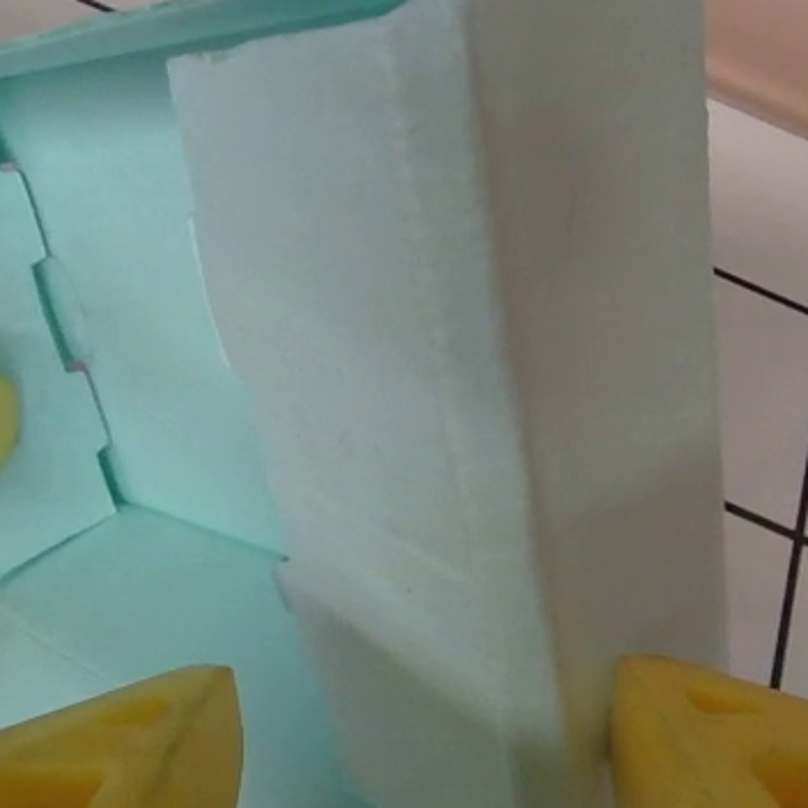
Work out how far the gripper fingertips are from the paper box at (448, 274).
46 mm
